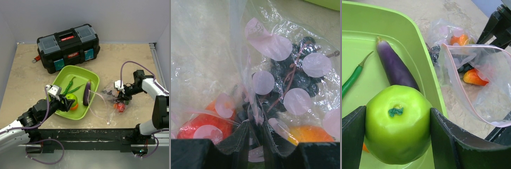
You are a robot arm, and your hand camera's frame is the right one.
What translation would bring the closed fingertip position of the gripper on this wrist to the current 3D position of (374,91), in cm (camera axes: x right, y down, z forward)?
(-8.3, -1.0, 16.4)

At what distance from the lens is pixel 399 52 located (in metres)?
0.383

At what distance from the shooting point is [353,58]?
0.325 meters

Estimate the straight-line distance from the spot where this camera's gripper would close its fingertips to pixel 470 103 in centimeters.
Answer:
11.2

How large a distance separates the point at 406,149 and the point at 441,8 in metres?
0.564

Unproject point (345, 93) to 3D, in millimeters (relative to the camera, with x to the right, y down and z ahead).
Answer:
(-156, 17, 274)

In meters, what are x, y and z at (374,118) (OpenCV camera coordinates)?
(-0.044, 0.029, 0.124)

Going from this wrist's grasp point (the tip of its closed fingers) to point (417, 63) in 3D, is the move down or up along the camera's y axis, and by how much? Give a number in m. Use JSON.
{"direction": "up", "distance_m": 0.072}

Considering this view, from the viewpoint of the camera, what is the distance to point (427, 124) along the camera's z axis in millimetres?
133

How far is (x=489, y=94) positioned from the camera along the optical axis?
0.454 meters

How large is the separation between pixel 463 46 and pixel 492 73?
11.1cm

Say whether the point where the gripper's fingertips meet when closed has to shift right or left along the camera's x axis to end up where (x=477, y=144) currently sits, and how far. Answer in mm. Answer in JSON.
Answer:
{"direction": "right", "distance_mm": 49}

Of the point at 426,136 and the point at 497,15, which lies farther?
the point at 497,15

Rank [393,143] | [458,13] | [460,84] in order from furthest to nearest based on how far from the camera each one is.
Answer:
[458,13]
[460,84]
[393,143]

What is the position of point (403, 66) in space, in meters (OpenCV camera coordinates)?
(-0.049, -0.039, 0.318)

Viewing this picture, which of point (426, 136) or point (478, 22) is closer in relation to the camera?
point (426, 136)

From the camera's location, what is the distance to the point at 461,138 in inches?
3.09

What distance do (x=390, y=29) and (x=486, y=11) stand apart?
1.786 ft

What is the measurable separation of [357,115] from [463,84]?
1.162ft

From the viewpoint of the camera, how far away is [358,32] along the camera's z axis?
0.355 meters

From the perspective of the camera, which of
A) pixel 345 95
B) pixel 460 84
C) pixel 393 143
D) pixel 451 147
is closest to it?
pixel 451 147

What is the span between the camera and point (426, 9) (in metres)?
0.530

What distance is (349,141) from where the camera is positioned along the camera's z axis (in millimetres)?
94

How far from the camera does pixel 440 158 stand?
10.5 cm

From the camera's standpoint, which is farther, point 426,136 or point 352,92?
point 352,92

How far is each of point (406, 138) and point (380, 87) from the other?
0.220m

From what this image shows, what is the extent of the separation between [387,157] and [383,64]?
9.43 inches
